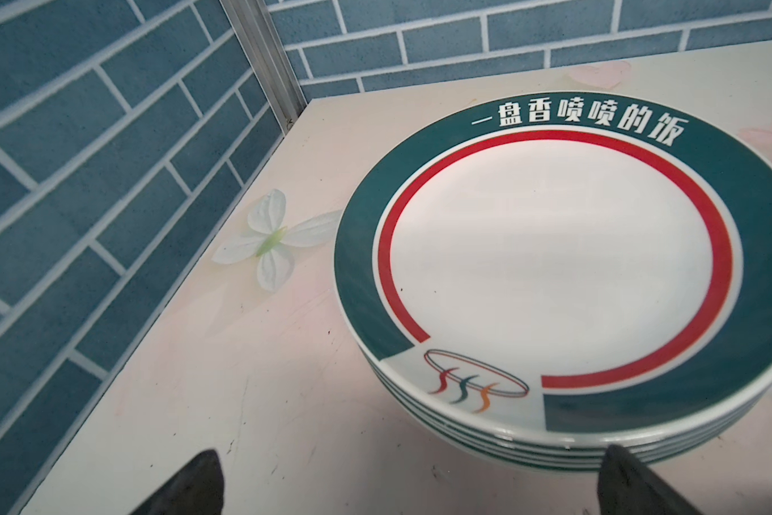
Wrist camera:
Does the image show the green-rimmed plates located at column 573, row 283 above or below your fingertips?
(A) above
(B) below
A
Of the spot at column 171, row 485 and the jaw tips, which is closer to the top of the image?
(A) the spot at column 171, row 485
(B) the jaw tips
B
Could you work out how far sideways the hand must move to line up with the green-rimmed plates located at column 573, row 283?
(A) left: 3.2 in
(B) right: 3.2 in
B
